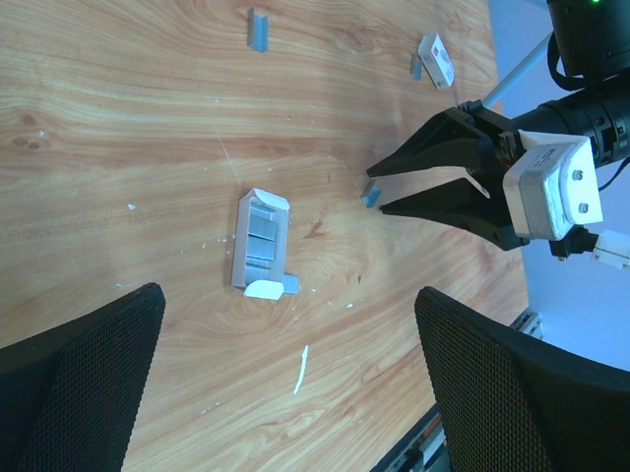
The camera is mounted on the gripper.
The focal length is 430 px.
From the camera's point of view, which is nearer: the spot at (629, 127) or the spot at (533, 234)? The spot at (533, 234)
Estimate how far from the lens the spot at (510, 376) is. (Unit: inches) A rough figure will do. 3 inches
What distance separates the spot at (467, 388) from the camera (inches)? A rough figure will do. 4 inches
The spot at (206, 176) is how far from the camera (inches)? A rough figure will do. 10 inches
